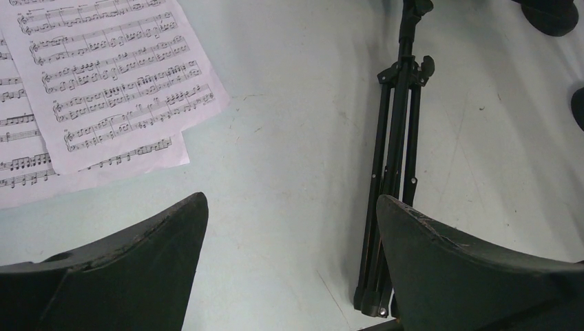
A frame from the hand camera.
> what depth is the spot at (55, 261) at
about 7.3 cm
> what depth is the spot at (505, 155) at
about 45.1 cm
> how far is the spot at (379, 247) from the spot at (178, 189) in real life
about 23.9 cm
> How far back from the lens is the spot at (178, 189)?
about 34.4 cm
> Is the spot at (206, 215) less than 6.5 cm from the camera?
no
